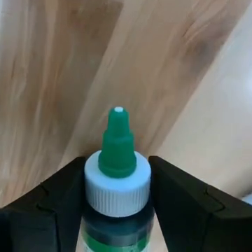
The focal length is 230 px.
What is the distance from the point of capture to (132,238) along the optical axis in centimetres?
8.9

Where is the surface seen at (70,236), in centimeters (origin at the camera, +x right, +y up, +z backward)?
(-1.8, -3.6, -7.2)

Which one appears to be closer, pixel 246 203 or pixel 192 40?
pixel 246 203

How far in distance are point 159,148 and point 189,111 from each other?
0.023 meters

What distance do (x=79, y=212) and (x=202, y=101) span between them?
72 mm

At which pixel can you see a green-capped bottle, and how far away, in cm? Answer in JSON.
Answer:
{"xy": [116, 171], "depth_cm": 8.6}

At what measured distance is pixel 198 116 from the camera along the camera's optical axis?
0.112m

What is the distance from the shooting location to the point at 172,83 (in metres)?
0.099

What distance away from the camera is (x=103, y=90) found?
0.304 ft

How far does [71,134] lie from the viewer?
9.9 cm

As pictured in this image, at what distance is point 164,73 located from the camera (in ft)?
0.314

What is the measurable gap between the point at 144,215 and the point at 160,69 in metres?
0.059

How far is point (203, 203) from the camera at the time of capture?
64 millimetres

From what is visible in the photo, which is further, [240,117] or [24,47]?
[240,117]

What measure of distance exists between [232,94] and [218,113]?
1.0 centimetres

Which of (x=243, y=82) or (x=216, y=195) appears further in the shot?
(x=243, y=82)

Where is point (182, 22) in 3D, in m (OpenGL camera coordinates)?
(0.020, 0.038, -0.087)

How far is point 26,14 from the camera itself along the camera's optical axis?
0.235ft
